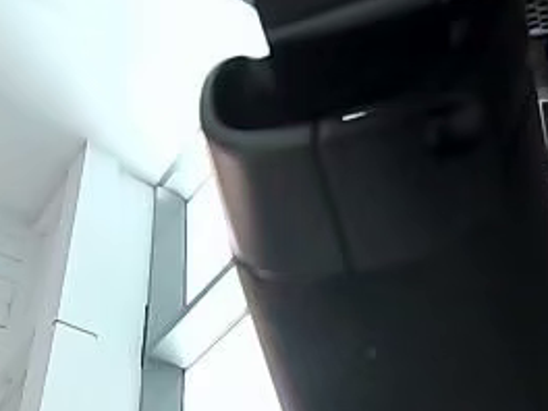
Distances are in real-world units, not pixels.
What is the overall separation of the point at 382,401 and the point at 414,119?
2.4cm

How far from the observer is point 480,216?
1.86 inches

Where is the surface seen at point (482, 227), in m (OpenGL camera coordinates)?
(0.016, -0.002, -0.047)

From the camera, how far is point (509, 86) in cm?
4.6

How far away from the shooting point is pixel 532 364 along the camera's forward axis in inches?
1.90

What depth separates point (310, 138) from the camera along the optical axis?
4.9 centimetres

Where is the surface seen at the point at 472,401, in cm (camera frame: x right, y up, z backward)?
(1.7, -1.7, -5.0)

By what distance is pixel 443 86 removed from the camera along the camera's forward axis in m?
0.047

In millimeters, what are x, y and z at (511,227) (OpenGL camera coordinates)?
(19, -2, -47)

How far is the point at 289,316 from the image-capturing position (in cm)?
5.3

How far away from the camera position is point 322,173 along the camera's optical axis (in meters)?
0.049

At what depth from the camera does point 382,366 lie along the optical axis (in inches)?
2.04

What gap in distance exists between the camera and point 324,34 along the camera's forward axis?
52 millimetres
